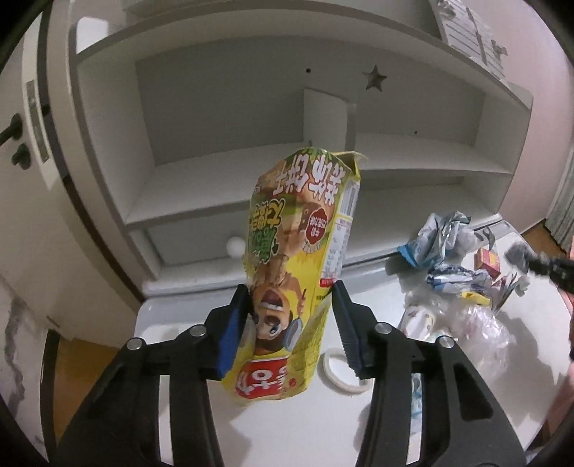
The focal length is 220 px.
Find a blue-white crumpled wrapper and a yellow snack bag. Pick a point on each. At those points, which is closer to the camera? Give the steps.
Blue-white crumpled wrapper: pixel (434, 239), depth: about 24.8 cm
Yellow snack bag: pixel (298, 258), depth: about 9.6 cm
Comparison: 9.6 < 24.8
Answer: yellow snack bag
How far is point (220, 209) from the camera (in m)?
0.213
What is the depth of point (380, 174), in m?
0.227
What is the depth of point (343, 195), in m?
0.104
